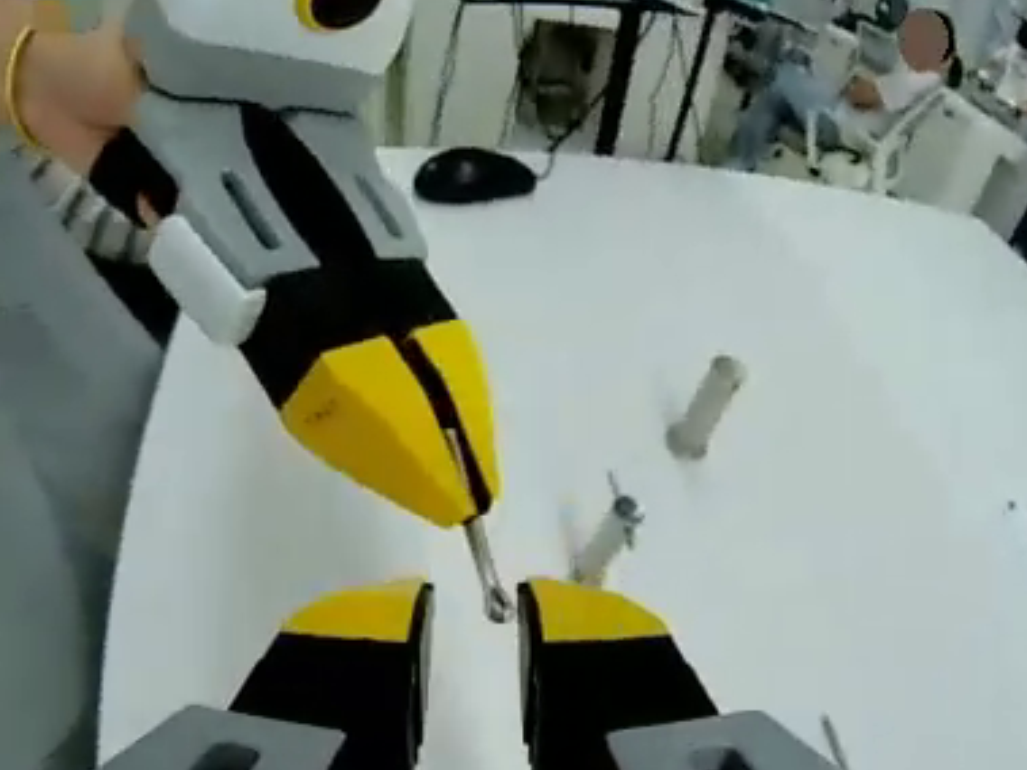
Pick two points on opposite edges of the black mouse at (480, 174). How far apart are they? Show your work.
Physical size ≈ 10.6 cm
Edge pixels: (415, 174), (535, 174)
Size in pixels = 535 - 415 = 120 px
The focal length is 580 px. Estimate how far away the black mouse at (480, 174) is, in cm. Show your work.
Distance = focal length × physical size / size in pixels = 580 × 10.6 / 120 = 51.2 cm
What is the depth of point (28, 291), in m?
0.238
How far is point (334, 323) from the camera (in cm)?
12.5
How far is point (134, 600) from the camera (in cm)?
20.9
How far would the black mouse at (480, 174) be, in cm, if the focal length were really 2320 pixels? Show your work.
Distance = focal length × physical size / size in pixels = 2320 × 10.6 / 120 = 204.9 cm
